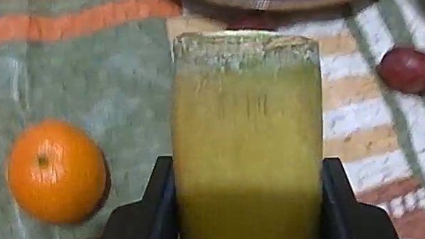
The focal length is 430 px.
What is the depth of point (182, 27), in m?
0.194
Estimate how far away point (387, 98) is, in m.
0.181
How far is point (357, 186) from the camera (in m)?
0.159
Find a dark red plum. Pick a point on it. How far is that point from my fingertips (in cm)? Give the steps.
Where the fingertips would meet: at (252, 172), depth ≈ 13.1 cm
Dark red plum: at (408, 70), depth ≈ 17.9 cm
Ahead = object depth − fingertip depth = 17.9 − 13.1 = 4.8 cm
Right of the fingertips ≈ 6.8 cm
Down from the fingertips ≈ -3.1 cm
Straight-line distance = √(ahead² + right² + down²) = √(4.8² + 6.8² + (-3.1)²) = 8.9 cm
